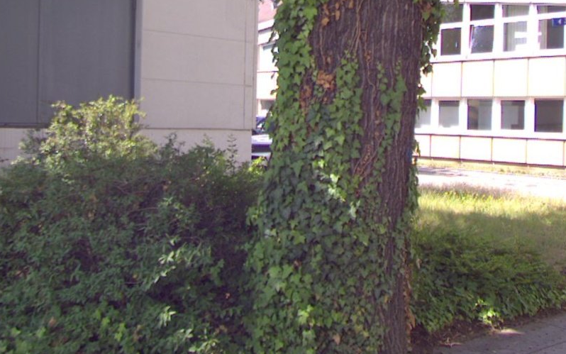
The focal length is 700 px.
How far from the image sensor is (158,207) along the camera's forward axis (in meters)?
4.43

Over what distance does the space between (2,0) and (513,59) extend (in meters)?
17.4

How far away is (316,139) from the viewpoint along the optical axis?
3.56m

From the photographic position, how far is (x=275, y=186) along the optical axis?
3705 mm

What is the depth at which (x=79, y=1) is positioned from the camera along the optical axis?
1034 cm

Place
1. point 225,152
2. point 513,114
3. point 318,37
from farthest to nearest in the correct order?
point 513,114, point 225,152, point 318,37

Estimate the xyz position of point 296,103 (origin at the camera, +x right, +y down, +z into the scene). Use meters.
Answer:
(0.07, -0.37, 3.66)

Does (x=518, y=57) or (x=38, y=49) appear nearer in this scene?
(x=38, y=49)

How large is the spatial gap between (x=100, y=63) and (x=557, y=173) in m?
15.0

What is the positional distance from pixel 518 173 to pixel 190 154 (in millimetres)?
18305

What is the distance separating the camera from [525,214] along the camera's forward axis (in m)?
9.73

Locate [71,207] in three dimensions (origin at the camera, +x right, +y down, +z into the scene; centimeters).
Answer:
(-113, 16, 377)

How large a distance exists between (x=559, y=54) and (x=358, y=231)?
1680 cm

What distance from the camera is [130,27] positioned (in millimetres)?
10974

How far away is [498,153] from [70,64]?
1654 cm

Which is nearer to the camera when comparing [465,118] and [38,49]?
[38,49]

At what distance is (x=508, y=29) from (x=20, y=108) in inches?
712

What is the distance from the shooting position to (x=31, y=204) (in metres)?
3.67

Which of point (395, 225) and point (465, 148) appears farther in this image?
point (465, 148)

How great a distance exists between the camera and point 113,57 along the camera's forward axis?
35.5 feet

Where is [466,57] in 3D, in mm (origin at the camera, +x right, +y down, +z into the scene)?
(6245, -3927, 23962)

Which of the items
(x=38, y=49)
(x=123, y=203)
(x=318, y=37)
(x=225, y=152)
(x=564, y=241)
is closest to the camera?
(x=318, y=37)

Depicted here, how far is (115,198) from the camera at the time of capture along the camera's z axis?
3850mm
